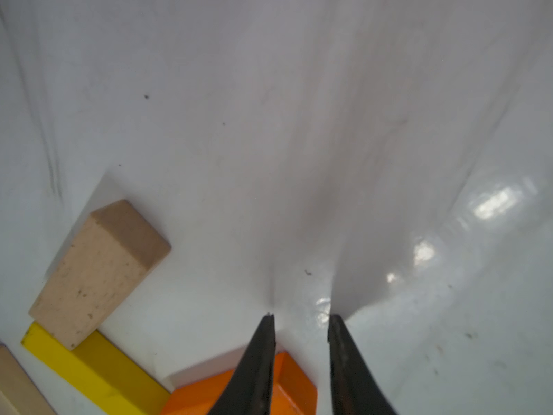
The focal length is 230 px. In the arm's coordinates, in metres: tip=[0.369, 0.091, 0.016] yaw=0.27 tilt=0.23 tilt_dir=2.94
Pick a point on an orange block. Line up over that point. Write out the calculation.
Orange block: at (193, 399)
Going straight down, the gripper lands at: (303, 319)
Error right in the picture ≈ -0.056 m
Error up in the picture ≈ -0.054 m
Picture right, in the arm's axes = (cos(yaw), sin(yaw)) = (cos(0.27), sin(0.27)) = (0.964, 0.267)
Picture up, in the arm's axes = (-sin(yaw), cos(yaw)) = (-0.267, 0.964)
Move = error right × picture right + error up × picture up = -0.056 × (0.964, 0.267) + (-0.054) × (-0.267, 0.964) = (-0.040, -0.067) m
Goal = tip + move = (0.369, 0.091) + (-0.040, -0.067) = (0.329, 0.024) m
Length of the move = √((-0.040)² + (-0.067)²) = 0.078 m
Lined up to begin with (within 0.02 m)? 0.078 ≥ 0.02, so no
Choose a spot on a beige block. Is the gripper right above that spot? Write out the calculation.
Beige block: at (119, 248)
Going straight down, the gripper lands at: (303, 319)
Error right in the picture ≈ -0.065 m
Error up in the picture ≈ 0.035 m
Picture right, in the arm's axes = (cos(yaw), sin(yaw)) = (cos(0.27), sin(0.27)) = (0.964, 0.267)
Picture up, in the arm's axes = (-sin(yaw), cos(yaw)) = (-0.267, 0.964)
Move = error right × picture right + error up × picture up = -0.065 × (0.964, 0.267) + 0.035 × (-0.267, 0.964) = (-0.072, 0.016) m
Goal = tip + move = (0.369, 0.091) + (-0.072, 0.016) = (0.297, 0.107) m
Length of the move = √((-0.072)² + 0.016²) = 0.074 m
Lined up (within 0.02 m)? 0.074 ≥ 0.02, so no
